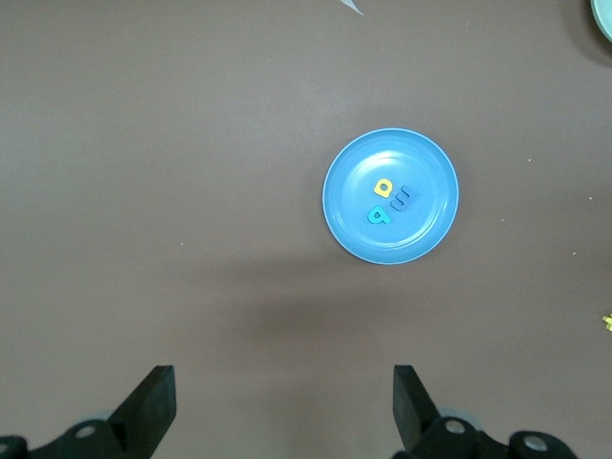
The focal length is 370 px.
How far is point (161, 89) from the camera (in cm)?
53.9
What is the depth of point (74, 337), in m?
0.601
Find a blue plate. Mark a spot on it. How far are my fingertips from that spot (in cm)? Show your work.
Where the fingertips would meet: at (285, 373), depth ≈ 16.4 cm
Blue plate: at (392, 185), depth ≈ 55.1 cm
Ahead = object depth - fingertip depth = 55.1 - 16.4 = 38.7 cm
Right of the fingertips ≈ 13.5 cm
Down from the fingertips ≈ -13.3 cm
Distance = sqrt(ahead^2 + right^2 + down^2) = sqrt(38.7^2 + 13.5^2 + (-13.3)^2) = 43.1 cm
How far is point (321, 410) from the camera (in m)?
0.617
